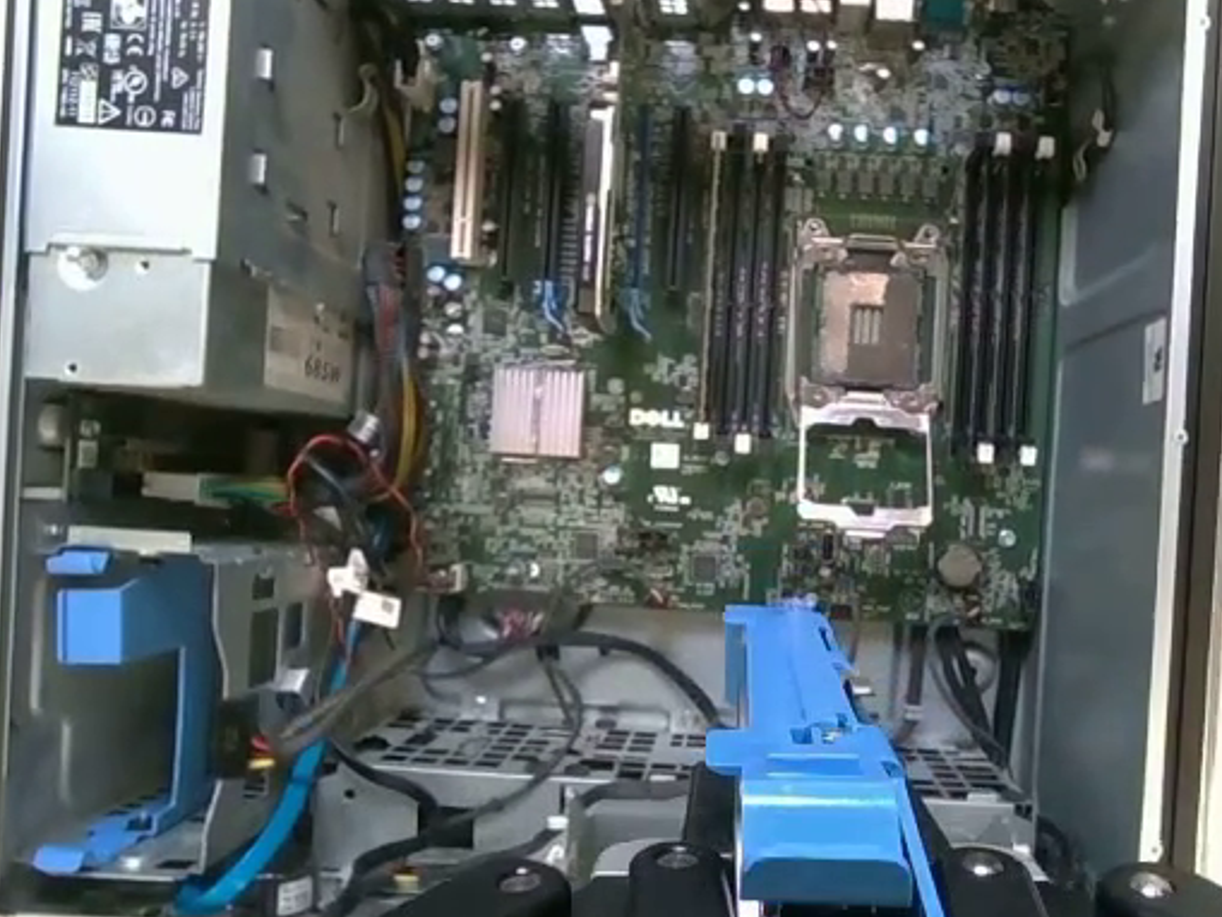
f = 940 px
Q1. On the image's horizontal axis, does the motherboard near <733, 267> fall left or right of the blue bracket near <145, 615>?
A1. Right

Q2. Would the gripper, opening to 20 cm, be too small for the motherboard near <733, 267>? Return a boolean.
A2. True

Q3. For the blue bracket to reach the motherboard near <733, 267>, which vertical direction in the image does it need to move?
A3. Up

